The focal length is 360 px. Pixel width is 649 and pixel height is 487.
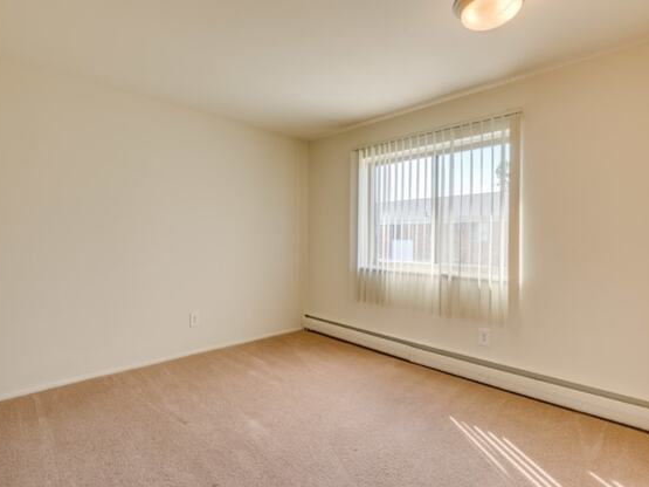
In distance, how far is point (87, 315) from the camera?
261cm

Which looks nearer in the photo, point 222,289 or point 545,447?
point 545,447

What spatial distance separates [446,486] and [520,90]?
99.8 inches

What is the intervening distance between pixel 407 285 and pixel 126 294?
93.9 inches

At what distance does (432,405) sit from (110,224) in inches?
106

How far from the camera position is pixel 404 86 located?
9.01ft

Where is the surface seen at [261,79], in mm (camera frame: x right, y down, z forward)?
(-466, -1203, 2601)

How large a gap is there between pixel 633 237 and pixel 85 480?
3168 mm

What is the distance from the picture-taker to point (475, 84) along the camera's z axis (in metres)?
2.72

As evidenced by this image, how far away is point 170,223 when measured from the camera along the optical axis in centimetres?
306

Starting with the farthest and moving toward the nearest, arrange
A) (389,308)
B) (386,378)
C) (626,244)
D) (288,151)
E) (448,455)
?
1. (288,151)
2. (389,308)
3. (386,378)
4. (626,244)
5. (448,455)

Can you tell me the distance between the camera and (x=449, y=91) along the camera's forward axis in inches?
112

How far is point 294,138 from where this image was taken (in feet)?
13.5

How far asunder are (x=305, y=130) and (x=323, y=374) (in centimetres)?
246

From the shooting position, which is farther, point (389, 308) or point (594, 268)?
point (389, 308)

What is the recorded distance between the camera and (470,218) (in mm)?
2804

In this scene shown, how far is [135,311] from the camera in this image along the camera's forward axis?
2.87 meters

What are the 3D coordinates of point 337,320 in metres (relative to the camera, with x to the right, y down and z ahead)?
(0.13, 0.83, 3.90)

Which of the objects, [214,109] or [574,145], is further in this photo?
[214,109]

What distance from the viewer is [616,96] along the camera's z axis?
2.26 meters

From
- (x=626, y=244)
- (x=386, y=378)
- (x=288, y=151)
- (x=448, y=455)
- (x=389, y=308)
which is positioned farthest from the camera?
(x=288, y=151)

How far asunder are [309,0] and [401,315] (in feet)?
8.38

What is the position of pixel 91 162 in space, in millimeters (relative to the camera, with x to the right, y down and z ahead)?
(-1752, -611, 2608)
